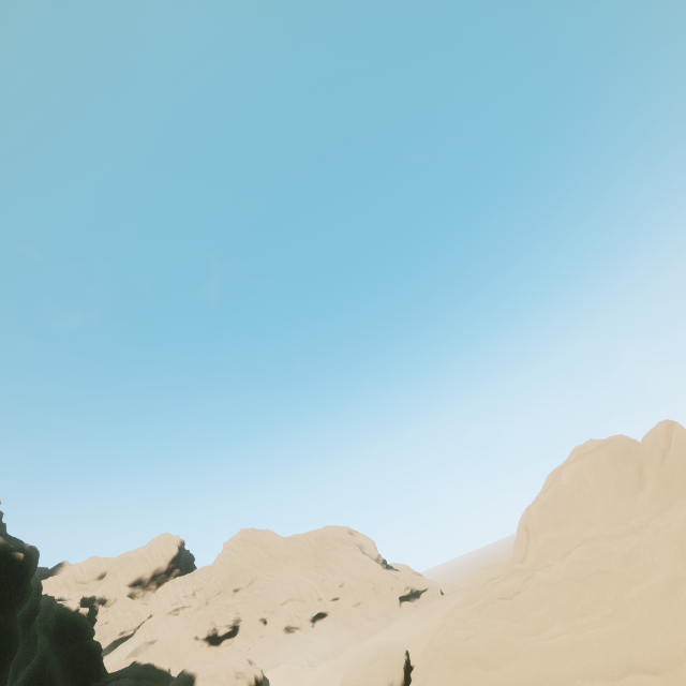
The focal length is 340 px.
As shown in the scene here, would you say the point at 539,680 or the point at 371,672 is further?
the point at 371,672

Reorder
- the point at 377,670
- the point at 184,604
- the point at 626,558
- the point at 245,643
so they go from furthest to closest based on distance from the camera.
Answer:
the point at 184,604 → the point at 245,643 → the point at 377,670 → the point at 626,558

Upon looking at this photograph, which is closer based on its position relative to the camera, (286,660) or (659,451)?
(659,451)

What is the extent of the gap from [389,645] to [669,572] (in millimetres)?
35023

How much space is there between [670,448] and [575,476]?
14.0ft

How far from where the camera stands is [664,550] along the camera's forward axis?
39.8 ft

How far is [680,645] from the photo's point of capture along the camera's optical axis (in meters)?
10.5

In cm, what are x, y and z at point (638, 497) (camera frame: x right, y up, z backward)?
(1297, -680, -1506)

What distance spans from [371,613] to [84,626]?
129 feet

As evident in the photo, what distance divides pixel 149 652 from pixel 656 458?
252 feet

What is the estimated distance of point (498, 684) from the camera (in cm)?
1250

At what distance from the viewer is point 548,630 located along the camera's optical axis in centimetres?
1334

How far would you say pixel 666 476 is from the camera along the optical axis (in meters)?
14.4

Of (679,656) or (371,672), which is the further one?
(371,672)

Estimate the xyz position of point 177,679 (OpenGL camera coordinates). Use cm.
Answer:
(-1372, -2784, -2842)

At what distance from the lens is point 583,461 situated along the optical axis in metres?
17.6

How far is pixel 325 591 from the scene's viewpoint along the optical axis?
194 feet

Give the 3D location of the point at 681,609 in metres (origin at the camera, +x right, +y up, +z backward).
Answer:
(10.92, -8.60, -11.08)

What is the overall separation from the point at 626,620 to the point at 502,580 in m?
6.78

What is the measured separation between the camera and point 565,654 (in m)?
12.3

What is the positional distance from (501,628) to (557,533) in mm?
5520

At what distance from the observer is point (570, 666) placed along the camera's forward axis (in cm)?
1188

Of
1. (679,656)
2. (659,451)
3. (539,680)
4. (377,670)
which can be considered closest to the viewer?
(679,656)
